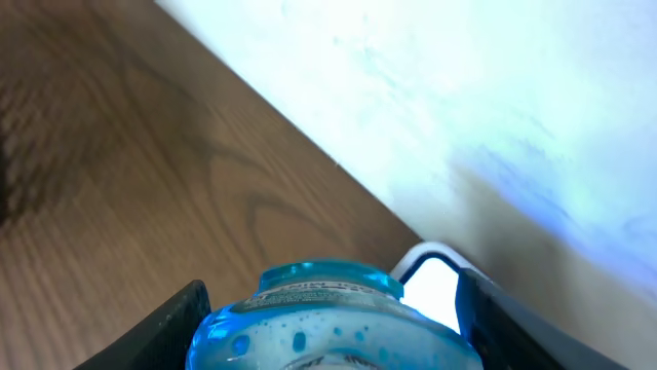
Need the farther of the pale wall @ column 462, row 93 and the spot at column 95, row 35 from the camera.
Answer: the spot at column 95, row 35
How far is the spot at column 518, row 252 from the pale wall @ column 462, row 93, in cm?
Answer: Around 14.1 cm, point to point.
Kindly provide the distance between the spot at column 414, row 42 and the spot at column 132, row 62. In cm, please.
Answer: Somewhere around 38.5 cm.
Estimate depth: the spot at column 481, row 141. In cm, please.
Answer: Close to 23.6 cm.
Please identify which of the spot at column 440, row 35 and the spot at column 132, row 62 is nearest the camera.
Answer: The spot at column 440, row 35, by the look of it.
Which of these two is further from the camera: the spot at column 518, row 252, the spot at column 414, row 42?
Answer: The spot at column 518, row 252.
If you measured straight from the spot at column 95, row 35 to the spot at column 648, row 189 with a ruler, what would you get, in cm?
Answer: Just about 60.2 cm.
